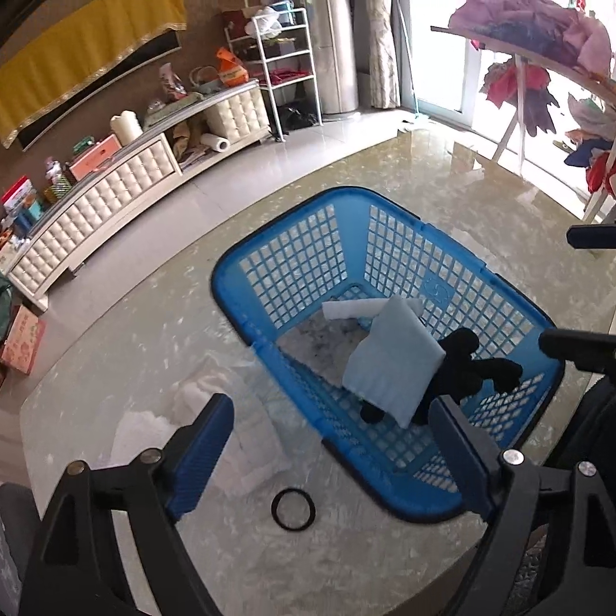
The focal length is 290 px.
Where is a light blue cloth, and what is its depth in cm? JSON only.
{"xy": [392, 366], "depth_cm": 22.1}
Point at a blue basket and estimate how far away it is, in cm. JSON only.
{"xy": [347, 244], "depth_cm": 31.4}
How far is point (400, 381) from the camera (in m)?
0.213
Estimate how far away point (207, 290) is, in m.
0.396
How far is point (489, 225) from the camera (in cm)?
40.2
